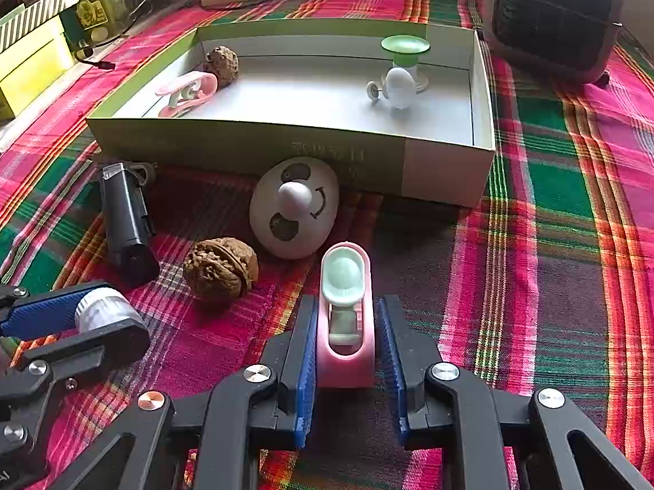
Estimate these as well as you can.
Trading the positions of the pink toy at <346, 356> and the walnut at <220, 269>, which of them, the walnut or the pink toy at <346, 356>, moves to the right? the walnut
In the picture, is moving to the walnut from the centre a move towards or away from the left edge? towards
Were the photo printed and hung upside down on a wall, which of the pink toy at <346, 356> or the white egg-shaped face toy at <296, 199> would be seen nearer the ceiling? the pink toy
